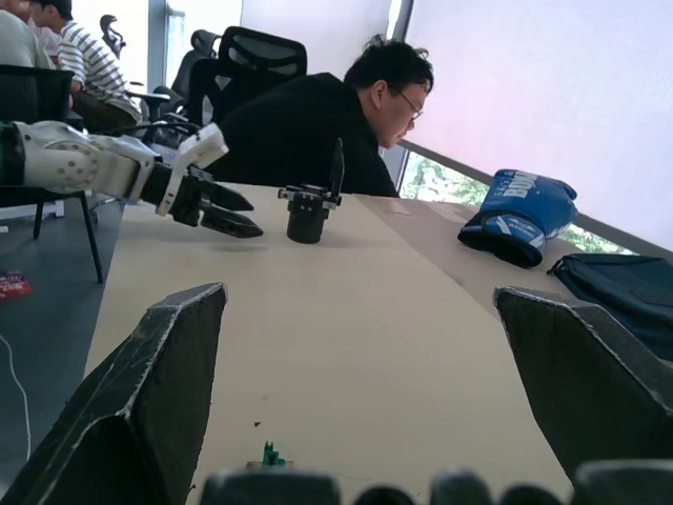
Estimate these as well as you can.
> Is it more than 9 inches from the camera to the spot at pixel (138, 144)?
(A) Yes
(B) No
(A) Yes
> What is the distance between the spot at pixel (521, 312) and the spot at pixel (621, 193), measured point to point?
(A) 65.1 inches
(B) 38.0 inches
(B) 38.0 inches
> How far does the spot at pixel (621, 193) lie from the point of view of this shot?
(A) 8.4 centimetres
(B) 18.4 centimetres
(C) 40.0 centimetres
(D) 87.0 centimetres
(D) 87.0 centimetres
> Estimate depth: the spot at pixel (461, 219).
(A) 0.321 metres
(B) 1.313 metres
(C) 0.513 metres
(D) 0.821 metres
(D) 0.821 metres
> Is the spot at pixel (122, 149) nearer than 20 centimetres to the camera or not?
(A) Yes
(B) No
(B) No
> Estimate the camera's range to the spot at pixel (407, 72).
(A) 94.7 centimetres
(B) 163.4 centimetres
(A) 94.7 centimetres
